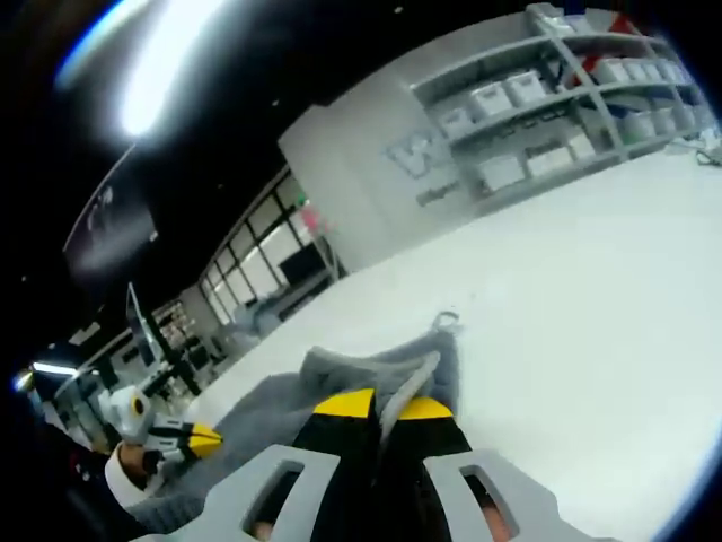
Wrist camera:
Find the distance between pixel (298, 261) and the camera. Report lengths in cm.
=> Depth: 377.4 centimetres.
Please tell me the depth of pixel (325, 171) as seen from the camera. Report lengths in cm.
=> The depth is 262.1 centimetres.
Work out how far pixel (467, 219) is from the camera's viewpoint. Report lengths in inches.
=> Close to 92.3 inches.
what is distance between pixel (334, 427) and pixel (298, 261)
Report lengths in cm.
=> About 392.6 centimetres.
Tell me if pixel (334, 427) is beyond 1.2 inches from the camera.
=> Yep.
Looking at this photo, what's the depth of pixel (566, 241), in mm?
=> I'd estimate 279 millimetres.
